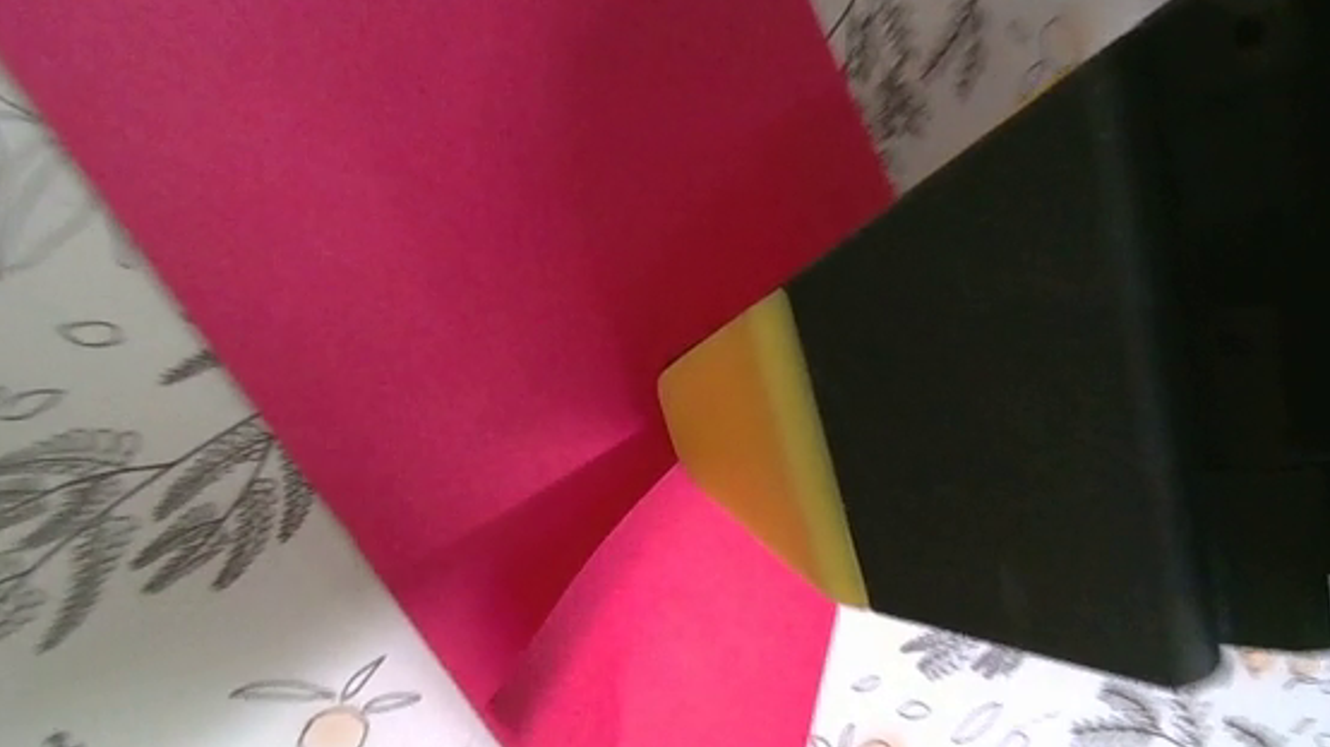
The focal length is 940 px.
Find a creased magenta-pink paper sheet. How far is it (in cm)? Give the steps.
Pixel: (457, 152)
Edge pixels: (268, 414), (810, 17)
Apparent size = √((810 - 268)² + (414 - 17)²) = 672 px
Real size ≈ 9.6 cm
Depth = focal length · real size / apparent size = 940 · 9.6 / 672 = 13.4 cm
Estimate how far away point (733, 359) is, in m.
0.097
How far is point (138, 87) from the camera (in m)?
0.107
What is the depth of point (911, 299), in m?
0.085
